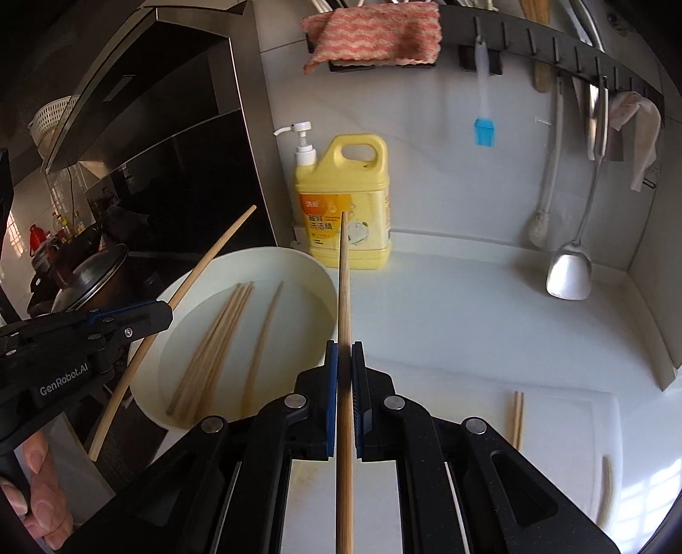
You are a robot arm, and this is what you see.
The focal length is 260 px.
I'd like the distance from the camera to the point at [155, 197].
474 mm
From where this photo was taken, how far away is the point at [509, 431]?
197 mm
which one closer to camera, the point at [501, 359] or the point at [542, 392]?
the point at [542, 392]
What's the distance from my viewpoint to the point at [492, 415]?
217 mm
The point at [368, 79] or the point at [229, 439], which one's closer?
the point at [229, 439]
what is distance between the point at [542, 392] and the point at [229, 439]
314 mm
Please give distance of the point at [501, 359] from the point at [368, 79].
432 mm
